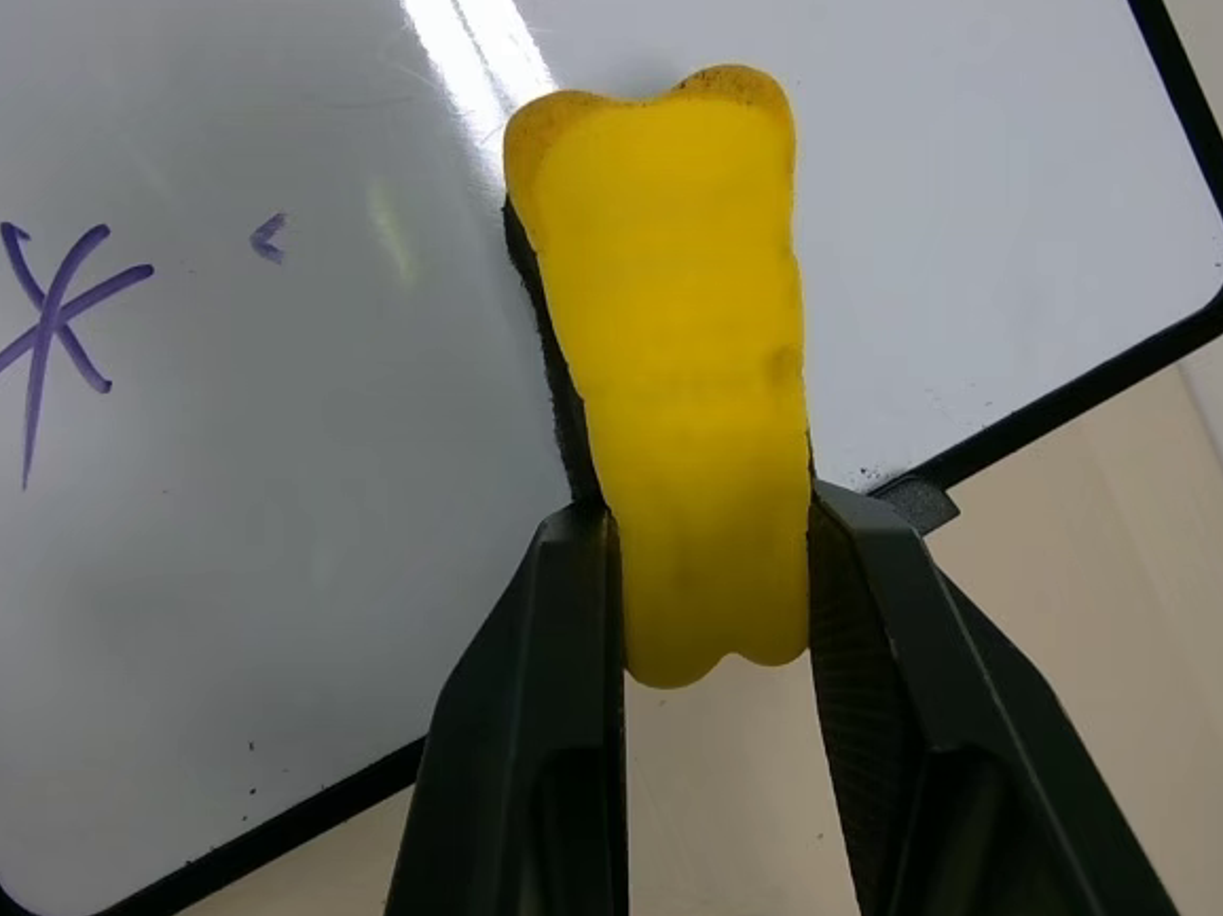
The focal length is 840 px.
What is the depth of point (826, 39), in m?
0.118
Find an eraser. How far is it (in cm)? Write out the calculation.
Pixel: (673, 424)
Edge pixels: (642, 100), (732, 654)
Apparent size = √((732 − 642)² + (654 − 100)²) = 561 px
Physical size ≈ 6.1 cm
Depth = focal length × physical size ÷ apparent size = 840 × 6.1 ÷ 561 = 9.1 cm
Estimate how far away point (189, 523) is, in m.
0.111
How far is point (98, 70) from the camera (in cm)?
10.7
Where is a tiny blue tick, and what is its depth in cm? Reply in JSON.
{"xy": [261, 240], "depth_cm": 11.1}
